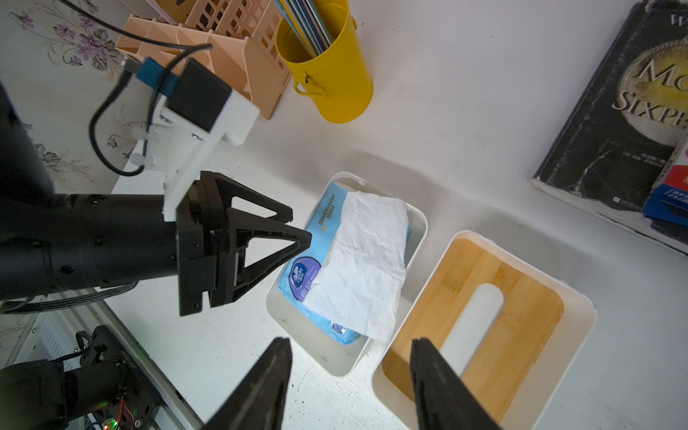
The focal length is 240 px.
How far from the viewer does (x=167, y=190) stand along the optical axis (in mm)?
151

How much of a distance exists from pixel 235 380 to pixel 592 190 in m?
0.47

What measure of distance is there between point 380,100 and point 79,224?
0.34 meters

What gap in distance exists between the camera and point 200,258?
148 millimetres

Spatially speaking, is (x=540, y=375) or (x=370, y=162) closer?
(x=540, y=375)

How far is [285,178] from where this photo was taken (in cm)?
38.1

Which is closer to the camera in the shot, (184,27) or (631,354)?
(631,354)

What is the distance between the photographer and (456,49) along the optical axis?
13.17 inches

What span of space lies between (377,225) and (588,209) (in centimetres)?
22.0

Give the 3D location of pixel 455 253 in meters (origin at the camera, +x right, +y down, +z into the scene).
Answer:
(0.124, 0.042, 0.275)

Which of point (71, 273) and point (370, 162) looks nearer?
point (71, 273)

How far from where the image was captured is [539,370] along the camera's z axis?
22.7cm

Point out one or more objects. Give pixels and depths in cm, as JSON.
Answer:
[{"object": "black book", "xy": [614, 130], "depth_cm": 24.3}]

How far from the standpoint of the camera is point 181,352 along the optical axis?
375 mm

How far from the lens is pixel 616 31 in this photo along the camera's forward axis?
0.909ft

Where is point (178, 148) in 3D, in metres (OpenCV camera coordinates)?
(-0.103, -0.037, 0.148)

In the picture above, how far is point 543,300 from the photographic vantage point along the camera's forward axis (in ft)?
0.81

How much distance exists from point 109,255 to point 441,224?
0.979 feet
